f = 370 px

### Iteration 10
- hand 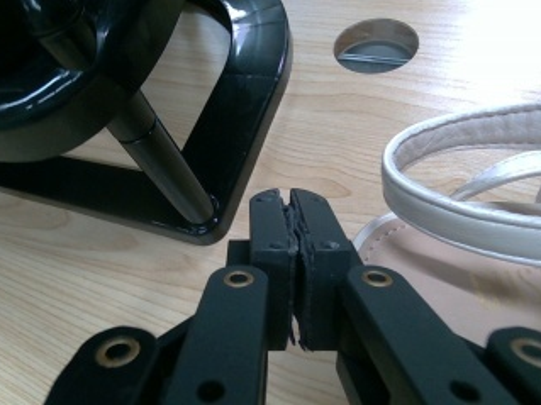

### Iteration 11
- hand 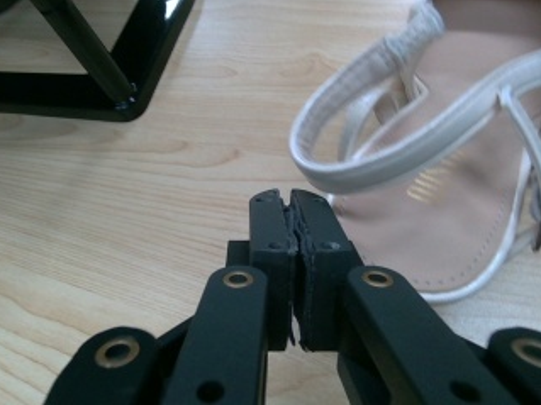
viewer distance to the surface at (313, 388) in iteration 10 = 14.4 cm.
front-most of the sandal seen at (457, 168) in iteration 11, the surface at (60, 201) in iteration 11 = The sandal seen at (457, 168) in iteration 11.
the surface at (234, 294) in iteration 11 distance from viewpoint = 6.8 cm.
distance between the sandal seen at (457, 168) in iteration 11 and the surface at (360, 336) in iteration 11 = 13.2 cm.
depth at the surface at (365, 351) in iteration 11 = 7.0 cm.
